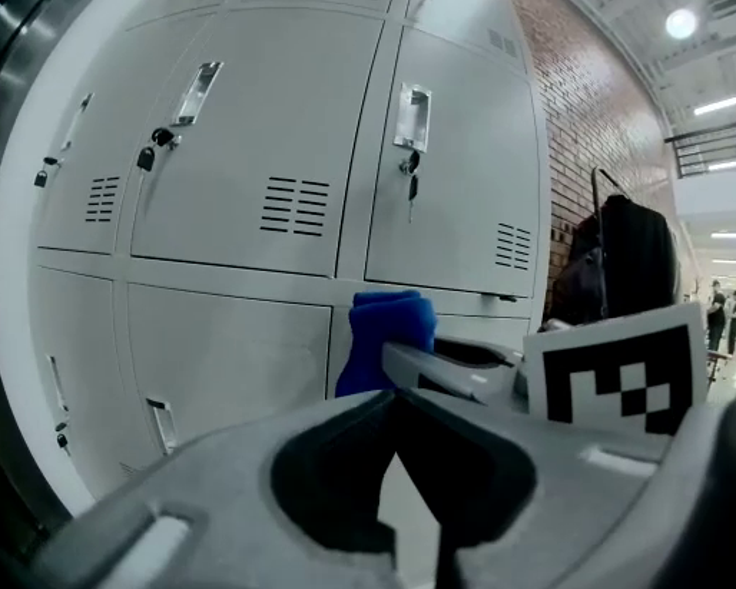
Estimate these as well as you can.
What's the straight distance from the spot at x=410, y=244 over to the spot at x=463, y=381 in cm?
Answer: 17.9
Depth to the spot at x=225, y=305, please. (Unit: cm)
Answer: 22.1
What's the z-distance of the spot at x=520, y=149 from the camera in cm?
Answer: 25.2
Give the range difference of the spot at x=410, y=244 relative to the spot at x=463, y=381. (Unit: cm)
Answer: 14.6
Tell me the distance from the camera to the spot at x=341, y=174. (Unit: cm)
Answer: 22.4
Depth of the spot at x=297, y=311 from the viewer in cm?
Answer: 23.3
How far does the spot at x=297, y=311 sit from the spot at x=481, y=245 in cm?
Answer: 24.3
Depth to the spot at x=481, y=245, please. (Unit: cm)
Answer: 25.7
